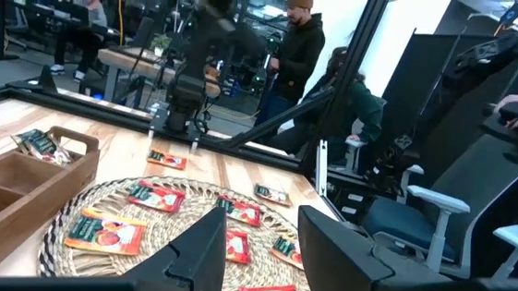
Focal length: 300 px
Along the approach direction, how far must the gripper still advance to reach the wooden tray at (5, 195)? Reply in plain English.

Something like 17.5 cm.

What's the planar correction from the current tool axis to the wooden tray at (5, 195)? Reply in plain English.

Move the gripper 24.6 cm left and 7.2 cm down.

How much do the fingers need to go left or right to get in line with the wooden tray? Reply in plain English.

Just about 24.6 cm left.

